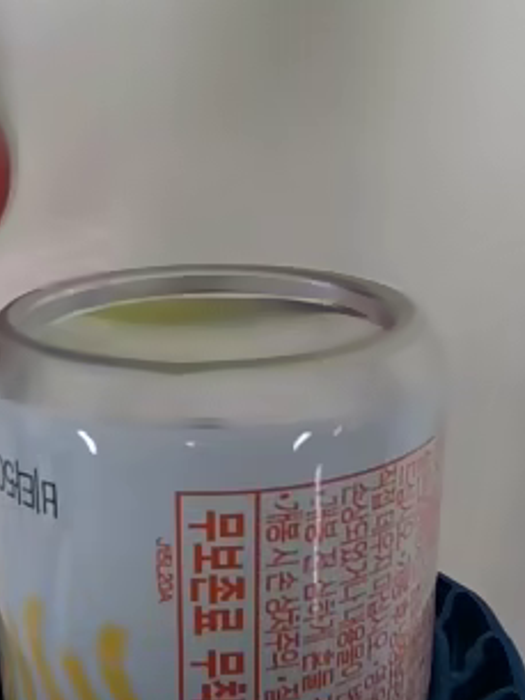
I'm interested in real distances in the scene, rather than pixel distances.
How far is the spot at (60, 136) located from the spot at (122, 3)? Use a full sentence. The 3D distance between the spot at (60, 136) and the spot at (122, 3) comes to 3.6cm.
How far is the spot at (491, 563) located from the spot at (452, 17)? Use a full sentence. The 3D distance between the spot at (491, 563) and the spot at (452, 17) comes to 12.5cm.
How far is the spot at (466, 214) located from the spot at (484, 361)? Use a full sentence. The 3D distance between the spot at (466, 214) and the spot at (484, 361) comes to 3.4cm.
